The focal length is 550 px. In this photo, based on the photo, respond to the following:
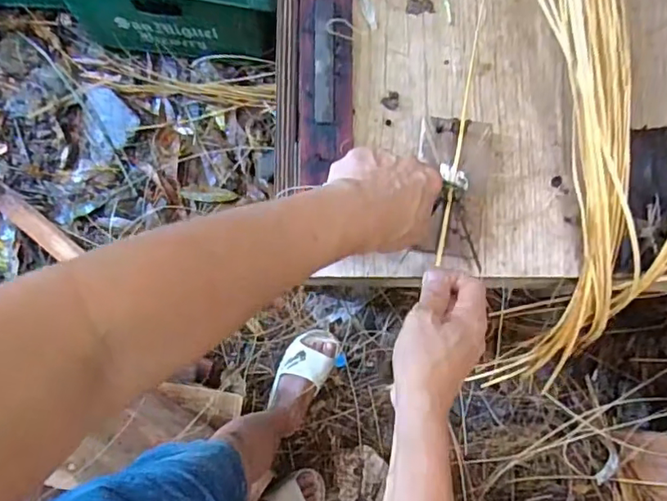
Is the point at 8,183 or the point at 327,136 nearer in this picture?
the point at 327,136

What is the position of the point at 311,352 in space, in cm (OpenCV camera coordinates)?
(-4.9, 22.3, 119.5)

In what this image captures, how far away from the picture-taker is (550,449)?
117.5cm

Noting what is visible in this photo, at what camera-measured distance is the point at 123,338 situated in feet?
0.745

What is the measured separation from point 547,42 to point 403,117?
0.154 metres

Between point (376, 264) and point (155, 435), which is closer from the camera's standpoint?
point (376, 264)

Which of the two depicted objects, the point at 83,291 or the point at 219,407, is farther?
the point at 219,407

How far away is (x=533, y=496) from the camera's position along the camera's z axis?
1172 mm

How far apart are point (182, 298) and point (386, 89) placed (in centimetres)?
34.9

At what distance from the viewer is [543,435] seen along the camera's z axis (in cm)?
117.3

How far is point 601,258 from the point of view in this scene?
1.614 ft

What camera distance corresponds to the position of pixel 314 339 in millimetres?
1216

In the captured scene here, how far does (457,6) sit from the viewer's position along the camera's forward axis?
0.544 metres

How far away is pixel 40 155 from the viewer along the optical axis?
1.280 metres

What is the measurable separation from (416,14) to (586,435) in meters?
0.980

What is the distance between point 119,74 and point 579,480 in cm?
136.3

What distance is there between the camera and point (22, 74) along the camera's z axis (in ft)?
4.250

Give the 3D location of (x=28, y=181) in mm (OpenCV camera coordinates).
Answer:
(-717, -162, 1267)

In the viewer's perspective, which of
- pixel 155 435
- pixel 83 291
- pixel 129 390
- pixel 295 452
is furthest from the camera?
pixel 295 452

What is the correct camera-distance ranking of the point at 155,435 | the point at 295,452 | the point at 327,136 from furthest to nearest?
the point at 295,452 → the point at 155,435 → the point at 327,136

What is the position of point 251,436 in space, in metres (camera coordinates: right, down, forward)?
(-0.131, 0.299, 0.867)

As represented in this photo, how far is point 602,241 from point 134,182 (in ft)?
3.464

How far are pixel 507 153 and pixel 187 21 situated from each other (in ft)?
2.918
